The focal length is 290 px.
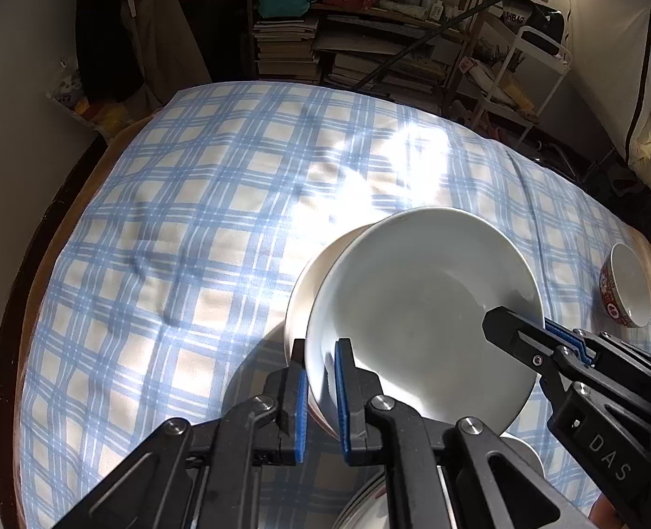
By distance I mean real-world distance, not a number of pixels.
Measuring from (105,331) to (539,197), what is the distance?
0.504 metres

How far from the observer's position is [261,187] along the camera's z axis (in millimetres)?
251

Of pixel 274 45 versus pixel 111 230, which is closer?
pixel 111 230

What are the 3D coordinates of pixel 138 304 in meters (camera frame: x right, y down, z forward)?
(-0.156, 0.032, 0.201)

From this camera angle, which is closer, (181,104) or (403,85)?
(181,104)

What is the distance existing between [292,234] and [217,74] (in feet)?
2.859

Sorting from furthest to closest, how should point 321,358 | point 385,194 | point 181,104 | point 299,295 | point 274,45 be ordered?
point 274,45 > point 181,104 > point 385,194 > point 299,295 > point 321,358

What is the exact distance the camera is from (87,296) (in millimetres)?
204

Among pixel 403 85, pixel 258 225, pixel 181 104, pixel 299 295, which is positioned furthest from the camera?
pixel 403 85

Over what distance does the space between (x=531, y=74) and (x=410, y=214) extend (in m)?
1.164

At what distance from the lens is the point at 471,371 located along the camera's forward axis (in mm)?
136

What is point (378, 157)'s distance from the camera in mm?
282

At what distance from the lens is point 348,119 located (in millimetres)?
306

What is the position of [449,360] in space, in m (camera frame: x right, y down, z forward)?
(0.070, 0.053, 0.144)

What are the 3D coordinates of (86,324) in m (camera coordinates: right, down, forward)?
(-0.222, 0.053, 0.193)

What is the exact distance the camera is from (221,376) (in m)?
0.178

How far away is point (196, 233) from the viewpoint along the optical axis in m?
0.222

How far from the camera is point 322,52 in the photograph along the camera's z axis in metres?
0.757

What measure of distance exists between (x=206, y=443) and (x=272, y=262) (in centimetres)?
16.2

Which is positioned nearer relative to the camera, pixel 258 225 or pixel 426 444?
pixel 426 444

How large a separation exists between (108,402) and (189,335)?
0.322ft

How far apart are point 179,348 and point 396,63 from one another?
3.170ft

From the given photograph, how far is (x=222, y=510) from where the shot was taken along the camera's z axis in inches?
1.51
